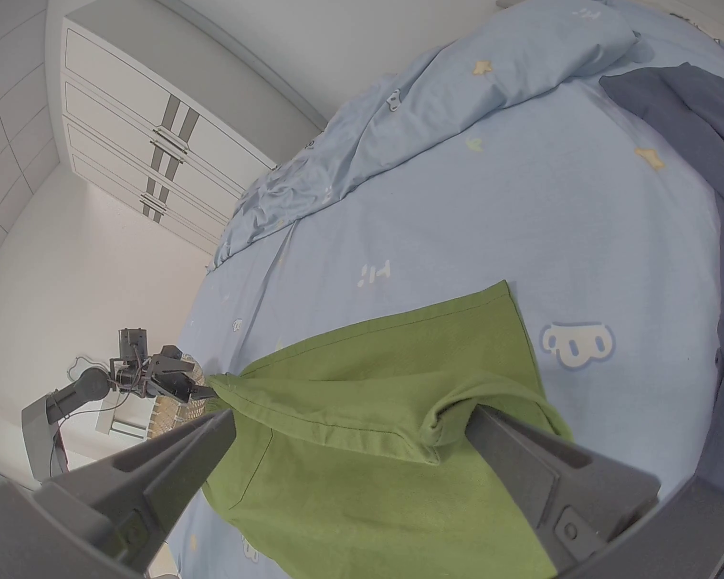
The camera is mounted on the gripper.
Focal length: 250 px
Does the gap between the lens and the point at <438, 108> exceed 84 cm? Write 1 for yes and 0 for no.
0
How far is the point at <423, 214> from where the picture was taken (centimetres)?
30.8 cm
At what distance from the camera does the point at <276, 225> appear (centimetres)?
66.9 cm
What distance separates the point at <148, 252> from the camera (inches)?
78.9 in
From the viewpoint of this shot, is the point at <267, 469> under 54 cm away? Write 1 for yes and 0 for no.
1
